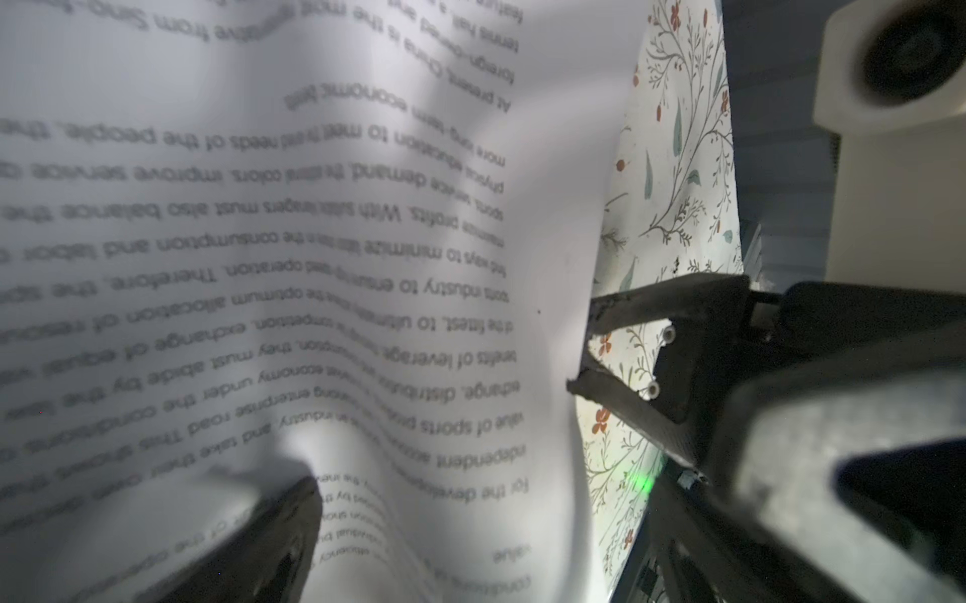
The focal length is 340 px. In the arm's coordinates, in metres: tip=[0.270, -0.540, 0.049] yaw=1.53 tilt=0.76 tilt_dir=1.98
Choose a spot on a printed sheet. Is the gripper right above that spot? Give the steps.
Printed sheet: at (262, 234)
Spot straight below the gripper: (428, 453)
Offset right in the picture ≈ -0.043 m
Offset up in the picture ≈ 0.066 m
Picture right, in the arm's axes = (cos(yaw), sin(yaw)) = (cos(1.53), sin(1.53)) = (0.041, 0.999)
Picture up, in the arm's axes = (-sin(yaw), cos(yaw)) = (-0.999, 0.041)
Move = offset right × picture right + offset up × picture up = -0.043 × (0.041, 0.999) + 0.066 × (-0.999, 0.041) = (-0.068, -0.040) m
Target = tip + move = (0.270, -0.540) + (-0.068, -0.040) = (0.202, -0.580) m
Distance to move = √((-0.068)² + (-0.040)²) = 0.079 m
Lined up (within 0.02 m)? 0.079 ≥ 0.02, so no
